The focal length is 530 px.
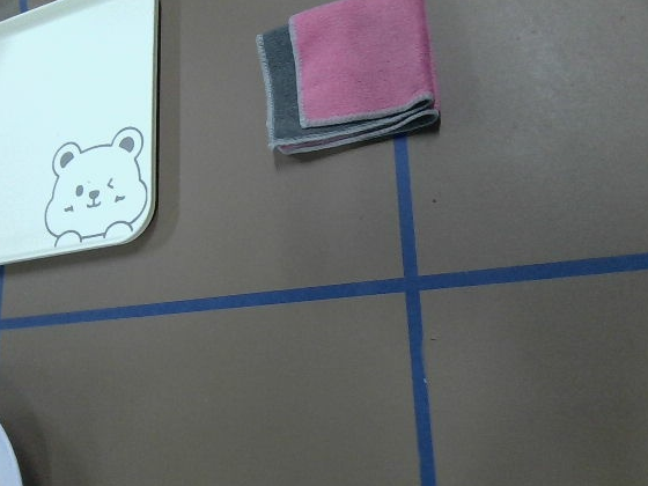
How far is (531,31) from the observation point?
376 mm

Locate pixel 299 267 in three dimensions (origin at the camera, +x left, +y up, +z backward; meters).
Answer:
(0.019, -0.019, -0.402)

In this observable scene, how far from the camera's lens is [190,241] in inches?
17.40

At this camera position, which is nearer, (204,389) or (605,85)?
(605,85)

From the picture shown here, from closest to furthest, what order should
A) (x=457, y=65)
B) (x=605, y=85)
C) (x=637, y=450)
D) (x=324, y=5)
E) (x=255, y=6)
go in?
(x=637, y=450), (x=605, y=85), (x=457, y=65), (x=324, y=5), (x=255, y=6)

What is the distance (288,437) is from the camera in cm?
37.8

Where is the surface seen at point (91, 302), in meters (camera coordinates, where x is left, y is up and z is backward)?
(0.201, -0.052, -0.465)

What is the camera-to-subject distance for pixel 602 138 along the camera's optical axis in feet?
1.13

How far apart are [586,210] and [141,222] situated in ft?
1.11

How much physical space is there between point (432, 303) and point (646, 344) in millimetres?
128

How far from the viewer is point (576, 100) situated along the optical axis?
0.35 metres

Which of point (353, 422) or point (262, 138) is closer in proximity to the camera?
point (353, 422)

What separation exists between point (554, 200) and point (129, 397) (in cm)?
35.4

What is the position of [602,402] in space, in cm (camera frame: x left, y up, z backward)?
(-16.5, -9.5, -31.4)

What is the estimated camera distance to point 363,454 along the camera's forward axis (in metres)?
0.36

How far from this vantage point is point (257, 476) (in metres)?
0.38

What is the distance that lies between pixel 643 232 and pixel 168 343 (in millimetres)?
348

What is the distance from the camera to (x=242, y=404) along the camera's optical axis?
396 mm

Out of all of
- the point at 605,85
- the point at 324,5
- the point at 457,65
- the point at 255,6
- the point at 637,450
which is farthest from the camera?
the point at 255,6

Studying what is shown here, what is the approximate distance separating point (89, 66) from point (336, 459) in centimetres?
43.1

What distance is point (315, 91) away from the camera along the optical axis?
41.2 centimetres

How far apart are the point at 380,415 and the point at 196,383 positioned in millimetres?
147

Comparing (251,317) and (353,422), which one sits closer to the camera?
(353,422)
